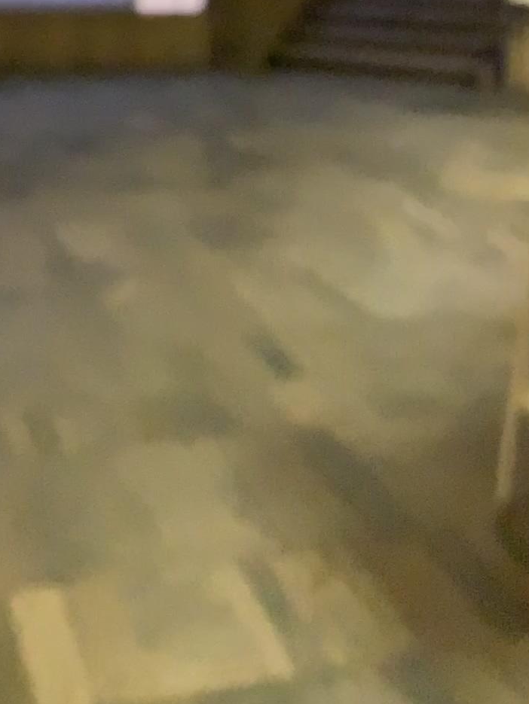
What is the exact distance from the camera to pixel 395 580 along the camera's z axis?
2.66m

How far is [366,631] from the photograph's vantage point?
8.13 feet

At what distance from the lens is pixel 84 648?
238 cm

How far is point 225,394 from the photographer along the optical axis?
3580 mm

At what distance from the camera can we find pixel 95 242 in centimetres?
489

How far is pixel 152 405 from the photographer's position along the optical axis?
348cm

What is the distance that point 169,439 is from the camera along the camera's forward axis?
10.8 ft

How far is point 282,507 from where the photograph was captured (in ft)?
9.68

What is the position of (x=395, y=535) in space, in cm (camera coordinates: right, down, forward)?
(29, 41, 284)

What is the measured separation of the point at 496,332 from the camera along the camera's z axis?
4.17 meters
